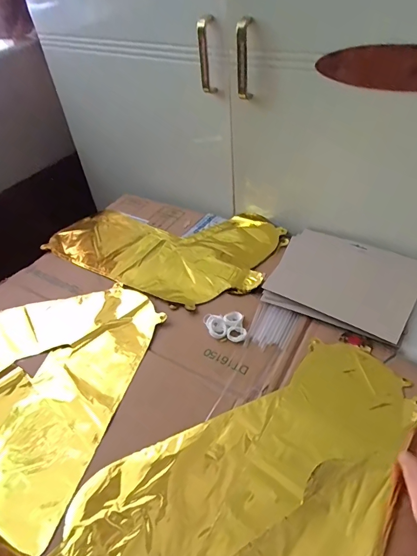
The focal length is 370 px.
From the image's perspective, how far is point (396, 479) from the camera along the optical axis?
0.37 m

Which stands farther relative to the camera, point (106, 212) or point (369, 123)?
point (106, 212)

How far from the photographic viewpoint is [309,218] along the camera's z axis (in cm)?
65.6

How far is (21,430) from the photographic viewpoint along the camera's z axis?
443 mm

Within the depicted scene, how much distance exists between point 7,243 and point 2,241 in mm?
26

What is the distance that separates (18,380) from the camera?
0.49 metres

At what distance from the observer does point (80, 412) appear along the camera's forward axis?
453mm

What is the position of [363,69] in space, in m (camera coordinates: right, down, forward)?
(0.195, -0.262, 0.473)

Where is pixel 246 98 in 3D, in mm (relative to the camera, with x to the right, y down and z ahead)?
(58, -273, 571)

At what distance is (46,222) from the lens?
123.4 centimetres

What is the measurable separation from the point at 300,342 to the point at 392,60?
0.37 metres

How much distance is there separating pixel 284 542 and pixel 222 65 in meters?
0.63

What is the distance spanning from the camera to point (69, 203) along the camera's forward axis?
1247mm

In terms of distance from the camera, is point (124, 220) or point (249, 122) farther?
point (124, 220)

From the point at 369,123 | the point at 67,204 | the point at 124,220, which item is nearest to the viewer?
the point at 369,123

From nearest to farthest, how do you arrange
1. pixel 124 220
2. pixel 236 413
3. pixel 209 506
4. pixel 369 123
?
1. pixel 209 506
2. pixel 236 413
3. pixel 369 123
4. pixel 124 220

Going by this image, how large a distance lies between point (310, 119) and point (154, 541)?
0.59m

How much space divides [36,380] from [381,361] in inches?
17.60

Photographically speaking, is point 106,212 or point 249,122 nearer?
point 249,122

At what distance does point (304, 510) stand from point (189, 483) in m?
0.12

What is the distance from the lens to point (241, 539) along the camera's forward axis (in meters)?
0.35

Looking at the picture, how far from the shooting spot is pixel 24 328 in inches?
22.15

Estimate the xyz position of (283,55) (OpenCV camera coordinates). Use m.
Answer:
(0.106, -0.317, 0.535)
